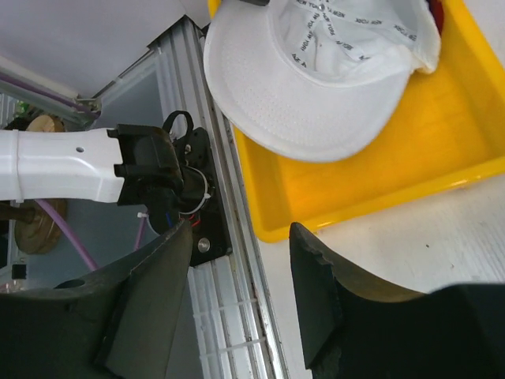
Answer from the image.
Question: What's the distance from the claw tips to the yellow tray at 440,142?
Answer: It measures 0.262 metres.

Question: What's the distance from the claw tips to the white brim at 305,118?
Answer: It measures 0.154 metres.

